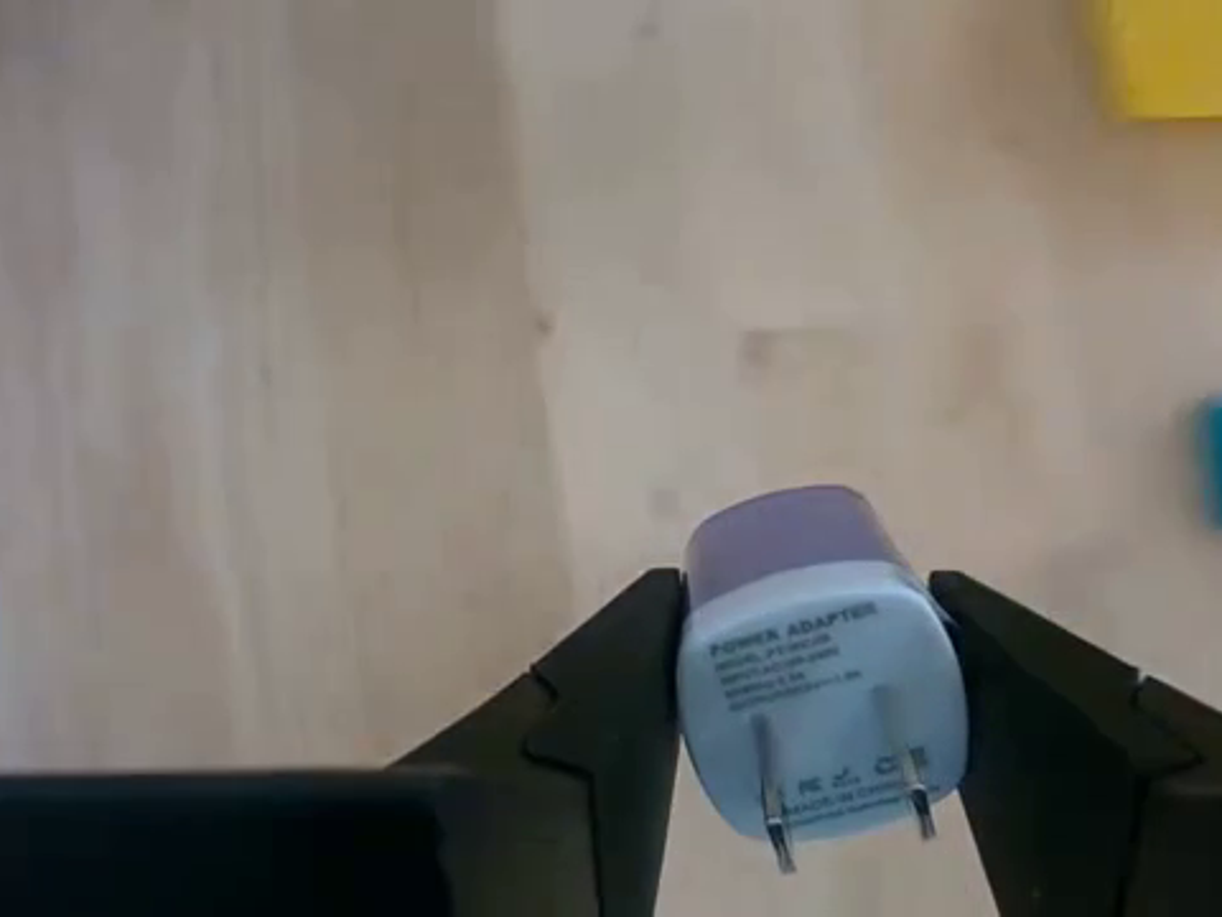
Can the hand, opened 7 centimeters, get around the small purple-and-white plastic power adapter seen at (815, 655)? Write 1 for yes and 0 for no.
1
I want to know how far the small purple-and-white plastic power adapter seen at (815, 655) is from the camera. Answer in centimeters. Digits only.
8.4
